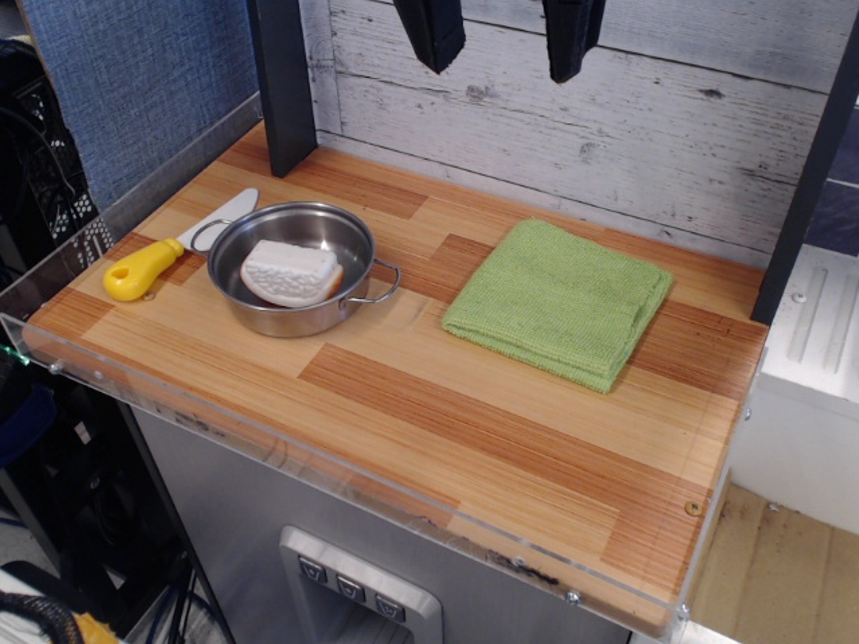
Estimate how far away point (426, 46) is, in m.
0.33
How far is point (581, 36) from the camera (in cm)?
29.4
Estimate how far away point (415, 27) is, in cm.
32.1
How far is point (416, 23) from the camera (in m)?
0.32
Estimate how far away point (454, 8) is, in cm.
33.6
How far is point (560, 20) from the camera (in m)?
0.29
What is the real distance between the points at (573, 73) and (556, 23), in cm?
2.2
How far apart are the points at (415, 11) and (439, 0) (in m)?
0.01
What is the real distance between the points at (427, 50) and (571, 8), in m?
0.07
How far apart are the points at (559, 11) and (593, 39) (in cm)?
3.4
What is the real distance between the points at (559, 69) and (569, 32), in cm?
1.7
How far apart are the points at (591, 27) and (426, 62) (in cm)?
6.7
